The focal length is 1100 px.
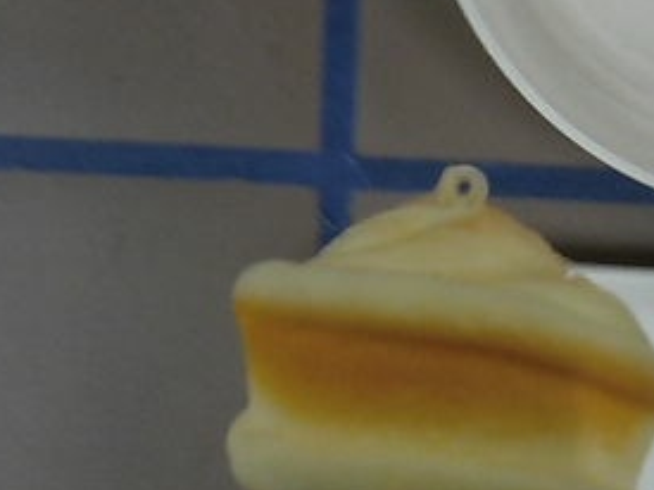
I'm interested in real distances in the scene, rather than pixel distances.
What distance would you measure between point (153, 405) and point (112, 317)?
0.030 m

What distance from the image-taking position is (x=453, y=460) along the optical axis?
128 millimetres

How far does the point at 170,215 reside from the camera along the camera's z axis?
12.35 inches

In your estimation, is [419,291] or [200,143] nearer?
[419,291]

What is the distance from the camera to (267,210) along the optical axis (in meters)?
0.312

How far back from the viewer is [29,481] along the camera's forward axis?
34.0 cm

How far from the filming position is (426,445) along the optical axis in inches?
5.05

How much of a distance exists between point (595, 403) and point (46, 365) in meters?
0.228

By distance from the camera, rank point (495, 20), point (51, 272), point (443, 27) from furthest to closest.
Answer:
1. point (51, 272)
2. point (443, 27)
3. point (495, 20)

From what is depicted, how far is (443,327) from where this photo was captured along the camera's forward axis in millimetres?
129

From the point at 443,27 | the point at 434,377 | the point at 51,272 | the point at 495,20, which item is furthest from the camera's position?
the point at 51,272

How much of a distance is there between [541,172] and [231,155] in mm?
86

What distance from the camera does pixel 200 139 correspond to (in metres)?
0.307

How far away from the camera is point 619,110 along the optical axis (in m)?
0.284

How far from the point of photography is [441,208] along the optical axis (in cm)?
15.5

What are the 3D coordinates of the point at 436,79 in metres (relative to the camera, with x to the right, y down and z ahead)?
(0.030, -0.045, 0.299)

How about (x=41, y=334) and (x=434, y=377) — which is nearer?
(x=434, y=377)

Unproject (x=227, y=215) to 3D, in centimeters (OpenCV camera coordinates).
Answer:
(-2.8, -0.8, 31.3)

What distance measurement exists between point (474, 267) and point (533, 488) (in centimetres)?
2.9

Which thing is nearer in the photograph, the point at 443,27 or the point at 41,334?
the point at 443,27

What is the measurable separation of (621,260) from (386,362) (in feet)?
0.650

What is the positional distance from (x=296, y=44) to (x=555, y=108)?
0.240 feet

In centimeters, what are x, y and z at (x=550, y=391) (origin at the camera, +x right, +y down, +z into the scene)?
(2.7, 1.7, 13.1)
